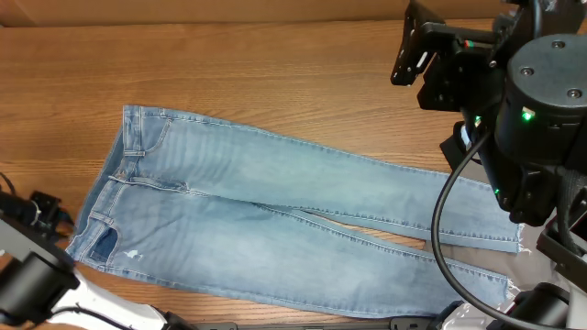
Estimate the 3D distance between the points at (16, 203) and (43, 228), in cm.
7.4
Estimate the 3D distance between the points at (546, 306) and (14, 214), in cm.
79.0
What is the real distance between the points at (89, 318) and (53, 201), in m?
0.32
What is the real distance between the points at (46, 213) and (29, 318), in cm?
33.0
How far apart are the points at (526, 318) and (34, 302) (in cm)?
55.7
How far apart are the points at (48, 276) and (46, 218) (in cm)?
32.6
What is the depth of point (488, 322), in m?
0.52
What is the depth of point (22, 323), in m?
0.49
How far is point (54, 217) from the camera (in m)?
0.79
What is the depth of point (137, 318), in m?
0.62
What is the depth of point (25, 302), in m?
0.48
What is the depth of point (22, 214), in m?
0.73
